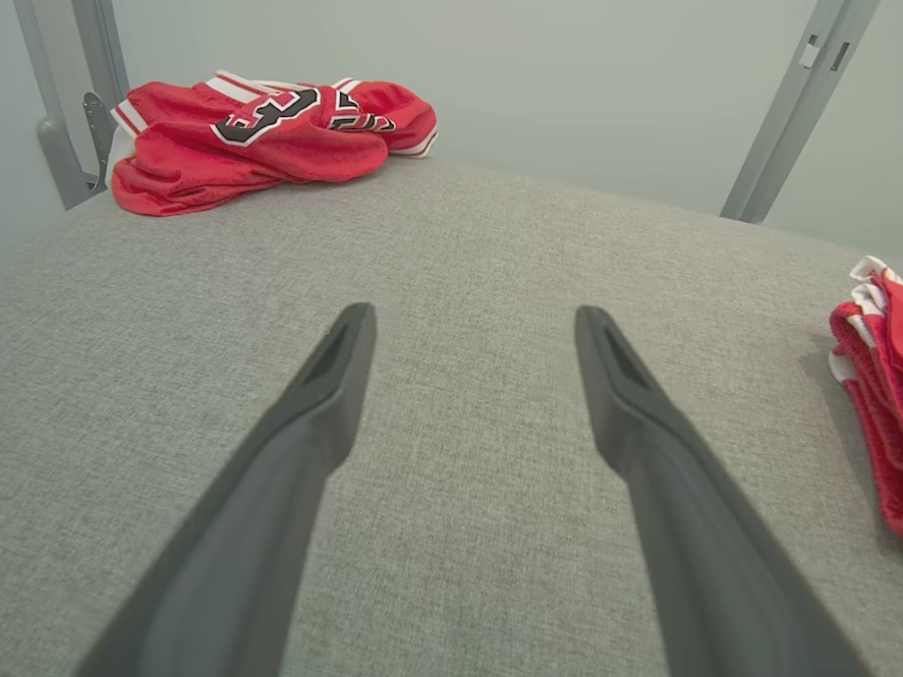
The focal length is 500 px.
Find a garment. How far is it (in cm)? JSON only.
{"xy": [231, 135], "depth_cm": 33.4}
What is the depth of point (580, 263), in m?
0.326
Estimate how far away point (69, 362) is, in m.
0.222
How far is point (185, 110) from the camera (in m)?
0.365
